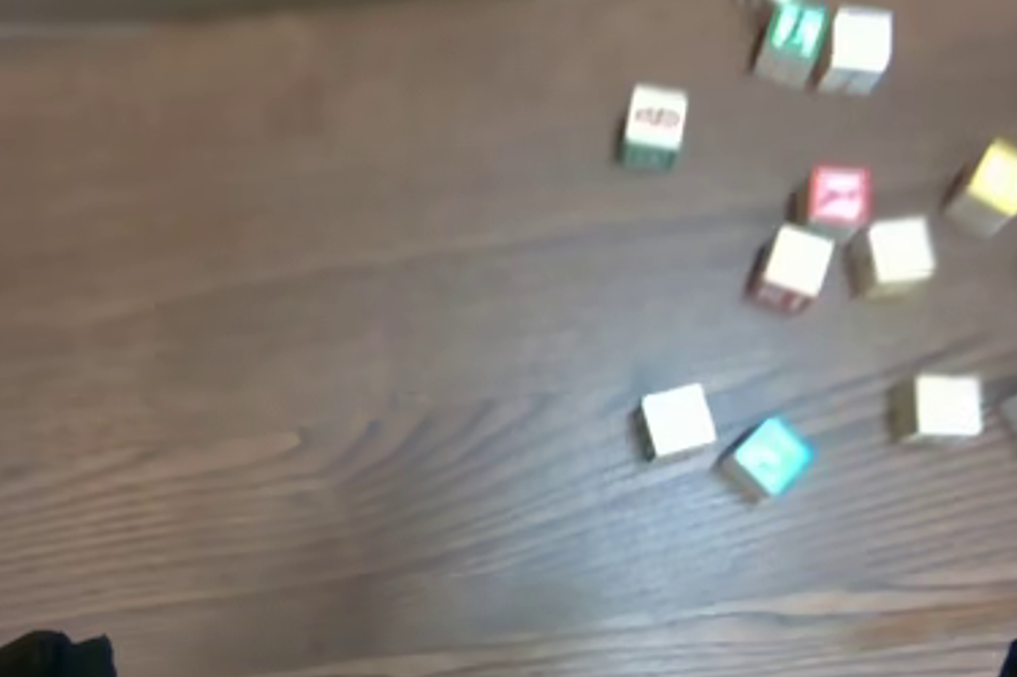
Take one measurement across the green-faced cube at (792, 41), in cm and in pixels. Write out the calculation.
True size ≈ 4.6 cm
Opposite edges: (779, 83), (806, 3)
Size in pixels = √((806 - 779)² + (83 - 3)²) = 84 px
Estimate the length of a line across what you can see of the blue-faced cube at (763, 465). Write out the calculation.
True size ≈ 3.9 cm
Opposite edges: (741, 488), (795, 434)
Size in pixels = √((795 - 741)² + (488 - 434)²) = 76 px
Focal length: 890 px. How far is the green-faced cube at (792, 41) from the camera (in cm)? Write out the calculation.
Distance from the camera = focal length · true size / size in pixels = 890 · 4.6 / 84 = 48.7 cm
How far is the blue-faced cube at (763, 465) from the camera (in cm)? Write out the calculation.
Distance from the camera = focal length · true size / size in pixels = 890 · 3.9 / 76 = 45.7 cm
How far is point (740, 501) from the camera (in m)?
0.470
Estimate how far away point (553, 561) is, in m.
0.463
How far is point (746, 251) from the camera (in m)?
0.503
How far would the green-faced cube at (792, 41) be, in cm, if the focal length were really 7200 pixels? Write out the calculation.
Distance from the camera = focal length · true size / size in pixels = 7200 · 4.6 / 84 = 394.3 cm
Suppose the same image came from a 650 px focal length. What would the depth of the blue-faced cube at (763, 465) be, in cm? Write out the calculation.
Distance from the camera = focal length · true size / size in pixels = 650 · 3.9 / 76 = 33.4 cm
